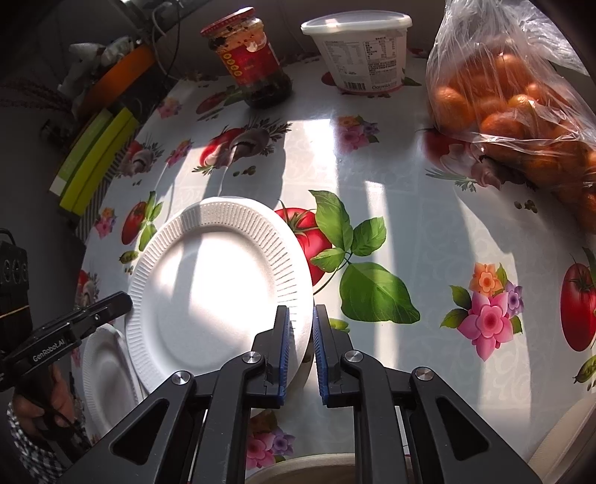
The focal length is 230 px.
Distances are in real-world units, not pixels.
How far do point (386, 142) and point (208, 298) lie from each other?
0.621ft

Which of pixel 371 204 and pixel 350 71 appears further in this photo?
pixel 350 71

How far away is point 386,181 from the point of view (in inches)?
5.95

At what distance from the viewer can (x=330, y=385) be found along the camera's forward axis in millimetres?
69

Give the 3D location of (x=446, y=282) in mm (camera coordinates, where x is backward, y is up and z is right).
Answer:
(-114, -17, 88)

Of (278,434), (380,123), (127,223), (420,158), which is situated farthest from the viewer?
(127,223)

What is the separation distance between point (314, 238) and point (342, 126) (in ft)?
0.39

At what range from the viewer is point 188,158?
263mm

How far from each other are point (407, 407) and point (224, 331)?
4.93 inches

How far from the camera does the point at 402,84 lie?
0.620ft

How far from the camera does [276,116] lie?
0.23 metres

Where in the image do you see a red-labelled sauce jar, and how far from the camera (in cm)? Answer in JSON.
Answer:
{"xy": [250, 60], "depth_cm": 18.1}

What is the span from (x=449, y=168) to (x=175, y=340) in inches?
9.93

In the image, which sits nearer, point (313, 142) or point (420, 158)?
point (420, 158)

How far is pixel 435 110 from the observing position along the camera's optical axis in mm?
134

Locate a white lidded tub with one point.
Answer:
[361, 48]

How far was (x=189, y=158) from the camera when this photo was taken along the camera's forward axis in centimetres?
26.2

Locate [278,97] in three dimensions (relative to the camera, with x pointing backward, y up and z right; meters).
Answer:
(-0.235, 0.192, -0.024)

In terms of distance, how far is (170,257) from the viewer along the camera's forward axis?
184mm
